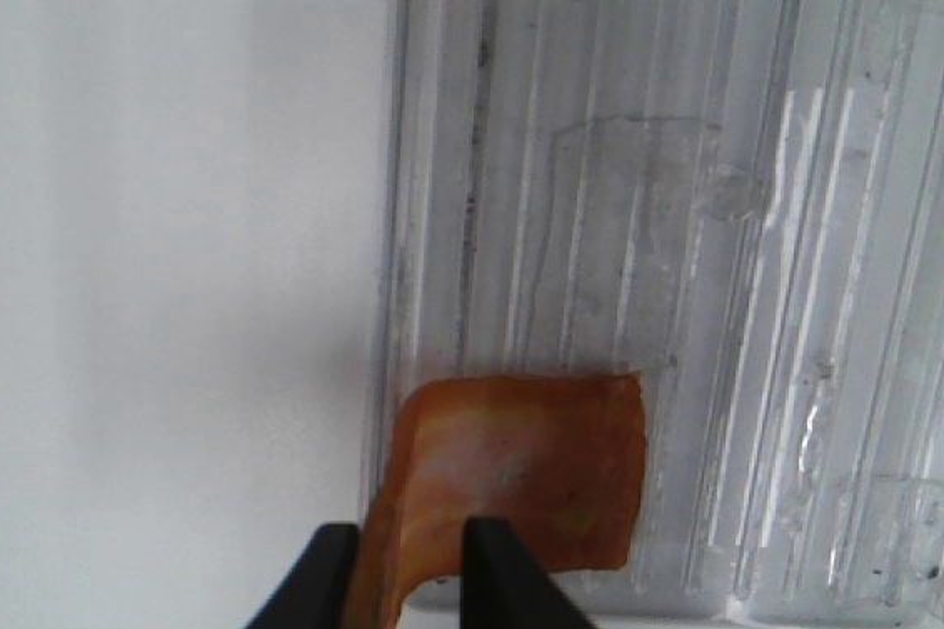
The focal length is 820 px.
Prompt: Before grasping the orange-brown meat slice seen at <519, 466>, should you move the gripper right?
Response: Yes.

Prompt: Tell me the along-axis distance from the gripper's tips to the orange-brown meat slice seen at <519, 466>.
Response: 1.9 inches.

